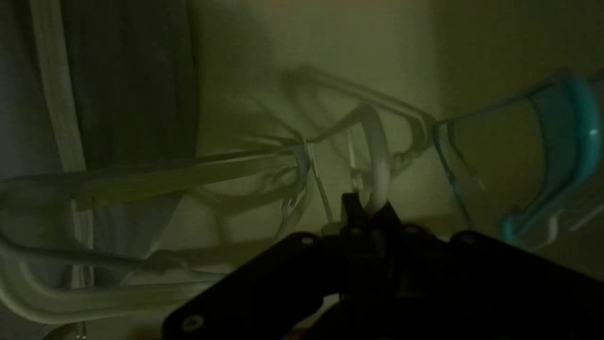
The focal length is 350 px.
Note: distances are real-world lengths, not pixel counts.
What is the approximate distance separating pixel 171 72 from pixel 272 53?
0.520 ft

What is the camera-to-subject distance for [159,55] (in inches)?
18.93

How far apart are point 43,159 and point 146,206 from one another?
0.508 ft

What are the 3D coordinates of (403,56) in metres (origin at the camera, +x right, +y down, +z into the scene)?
(0.154, -0.177, 0.534)

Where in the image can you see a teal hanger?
(583,137)

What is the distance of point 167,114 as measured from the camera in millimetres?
502

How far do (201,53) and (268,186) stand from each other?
247 mm

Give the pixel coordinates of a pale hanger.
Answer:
[379,150]

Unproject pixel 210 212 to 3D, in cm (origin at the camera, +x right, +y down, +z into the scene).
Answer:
(-16.6, 7.3, 61.9)

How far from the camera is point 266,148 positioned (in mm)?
586

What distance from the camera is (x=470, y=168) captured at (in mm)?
544

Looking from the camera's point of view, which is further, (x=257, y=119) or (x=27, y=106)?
(x=257, y=119)

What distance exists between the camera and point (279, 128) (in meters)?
0.575

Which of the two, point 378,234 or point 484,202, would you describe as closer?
point 378,234

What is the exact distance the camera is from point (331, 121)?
22.18 inches

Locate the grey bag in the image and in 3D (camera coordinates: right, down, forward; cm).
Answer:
(127, 84), at (-22.1, -10.9, 43.5)

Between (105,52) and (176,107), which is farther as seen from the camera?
(176,107)

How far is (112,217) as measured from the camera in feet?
1.339

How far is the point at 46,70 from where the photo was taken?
0.348 metres

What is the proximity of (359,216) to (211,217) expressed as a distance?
0.518 meters
